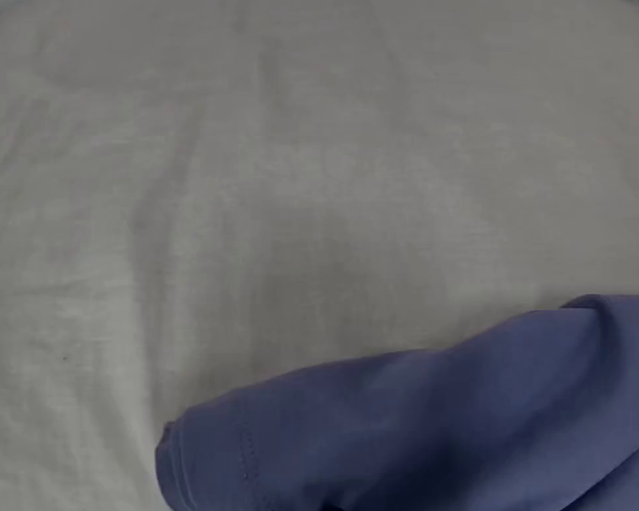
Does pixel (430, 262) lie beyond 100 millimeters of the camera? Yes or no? yes
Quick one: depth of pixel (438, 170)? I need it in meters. Around 0.178 meters.
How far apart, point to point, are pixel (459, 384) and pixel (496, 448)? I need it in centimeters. I'd say 2.4 centimeters.
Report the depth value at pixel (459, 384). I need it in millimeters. The camera is 105 millimeters from pixel (459, 384).
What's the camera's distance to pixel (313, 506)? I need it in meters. Approximately 0.083 meters.
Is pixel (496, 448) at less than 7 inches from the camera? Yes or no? yes
